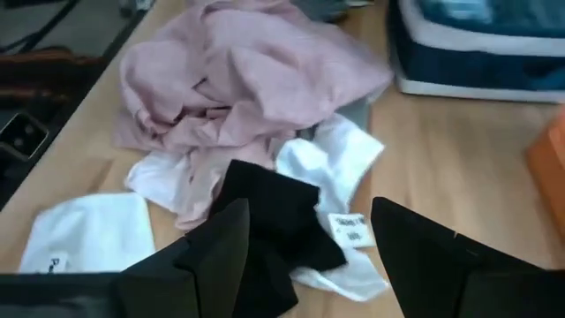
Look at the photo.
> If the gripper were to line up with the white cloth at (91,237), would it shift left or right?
Left.
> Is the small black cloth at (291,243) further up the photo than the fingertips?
No.
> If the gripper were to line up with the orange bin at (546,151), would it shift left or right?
Right.
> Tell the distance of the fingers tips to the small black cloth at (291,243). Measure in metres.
0.170 m.
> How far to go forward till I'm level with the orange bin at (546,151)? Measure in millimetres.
195 mm.
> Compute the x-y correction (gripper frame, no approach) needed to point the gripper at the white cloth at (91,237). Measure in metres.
Left: 0.207 m / down: 0.115 m.
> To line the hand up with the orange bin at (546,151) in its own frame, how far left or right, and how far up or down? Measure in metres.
Right: 0.268 m / down: 0.043 m.
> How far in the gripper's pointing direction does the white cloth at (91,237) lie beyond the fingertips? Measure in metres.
0.141 m.
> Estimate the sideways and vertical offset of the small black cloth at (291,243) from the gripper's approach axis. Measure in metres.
Left: 0.007 m / down: 0.112 m.
